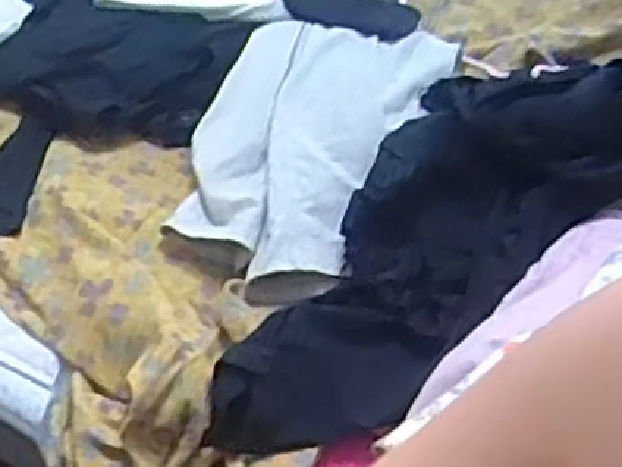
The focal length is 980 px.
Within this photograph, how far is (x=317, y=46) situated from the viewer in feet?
4.437

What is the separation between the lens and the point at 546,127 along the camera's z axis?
1207 millimetres

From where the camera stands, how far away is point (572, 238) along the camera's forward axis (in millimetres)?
1158

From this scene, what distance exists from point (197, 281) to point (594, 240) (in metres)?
0.466

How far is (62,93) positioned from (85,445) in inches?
20.45

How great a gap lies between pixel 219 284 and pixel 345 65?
370 millimetres

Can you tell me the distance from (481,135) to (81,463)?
0.595 metres

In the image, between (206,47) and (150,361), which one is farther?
(206,47)

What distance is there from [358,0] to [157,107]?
1.070ft

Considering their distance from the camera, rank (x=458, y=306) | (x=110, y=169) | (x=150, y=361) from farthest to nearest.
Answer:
(x=110, y=169), (x=458, y=306), (x=150, y=361)

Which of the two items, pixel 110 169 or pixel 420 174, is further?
pixel 110 169

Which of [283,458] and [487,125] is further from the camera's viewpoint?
[487,125]

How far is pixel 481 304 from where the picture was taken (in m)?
1.136

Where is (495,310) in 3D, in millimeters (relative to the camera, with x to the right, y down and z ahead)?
(208, 87, 1105)

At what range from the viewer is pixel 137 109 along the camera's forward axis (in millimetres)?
1316

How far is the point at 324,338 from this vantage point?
106.6cm

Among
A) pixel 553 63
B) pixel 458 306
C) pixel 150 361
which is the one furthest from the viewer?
pixel 553 63

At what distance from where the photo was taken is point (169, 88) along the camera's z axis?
52.83 inches

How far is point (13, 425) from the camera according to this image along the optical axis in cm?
109.8

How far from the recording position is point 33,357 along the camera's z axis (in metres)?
1.099

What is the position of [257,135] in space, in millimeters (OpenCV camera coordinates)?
(-67, -121, 1216)

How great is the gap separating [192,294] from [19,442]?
0.832 feet

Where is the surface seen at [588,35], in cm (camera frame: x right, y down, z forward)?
(43.5, -30.9, 153.1)
